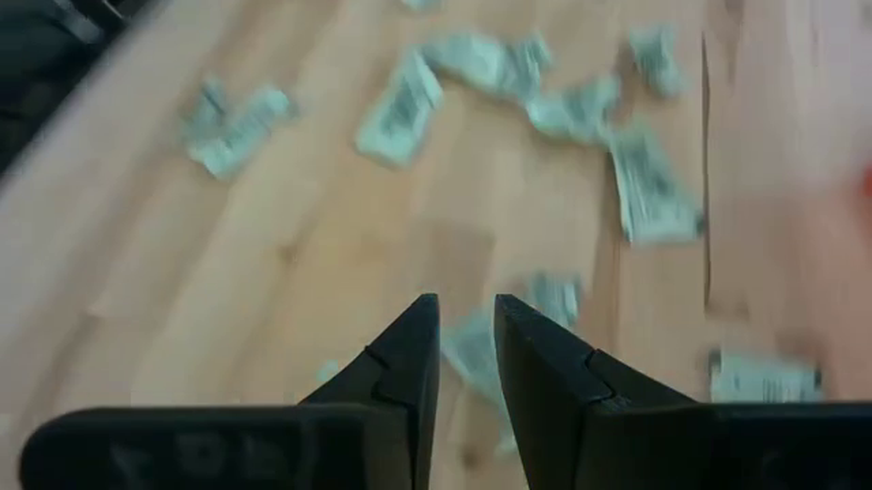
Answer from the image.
Q1. distance from fingertips to the pale green packet at <391, 131>?
A1. Close to 14.5 cm.

